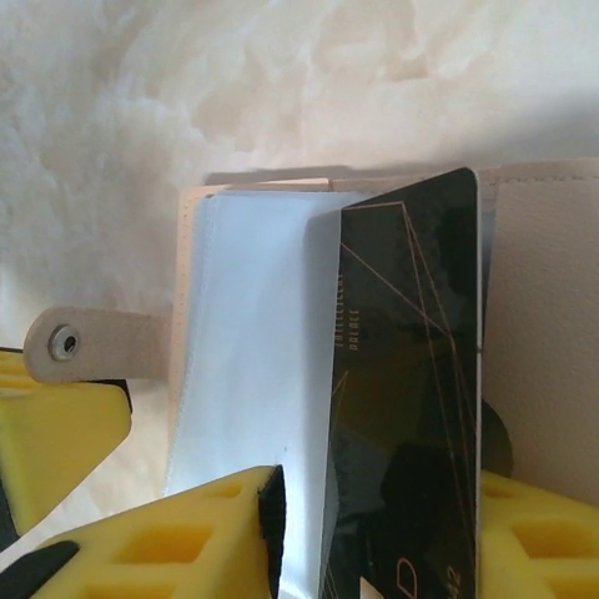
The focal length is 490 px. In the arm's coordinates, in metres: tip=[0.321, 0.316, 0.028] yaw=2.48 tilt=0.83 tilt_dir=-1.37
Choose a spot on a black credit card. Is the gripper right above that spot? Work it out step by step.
Black credit card: at (409, 374)
Spot straight below the gripper: (362, 490)
Error right in the picture ≈ 0.011 m
Error up in the picture ≈ 0.022 m
Picture right, in the arm's axes = (cos(yaw), sin(yaw)) = (cos(2.48), sin(2.48)) = (-0.789, 0.614)
Picture up, in the arm's axes = (-sin(yaw), cos(yaw)) = (-0.614, -0.789)
Move = error right * picture right + error up * picture up = 0.011 * (-0.789, 0.614) + 0.022 * (-0.614, -0.789) = (-0.022, -0.011) m
Target = tip + move = (0.321, 0.316) + (-0.022, -0.011) = (0.299, 0.305) m
Length of the move = sqrt((-0.022)^2 + (-0.011)^2) = 0.025 m
Lined up (within 0.02 m)? 0.025 >= 0.02, so no
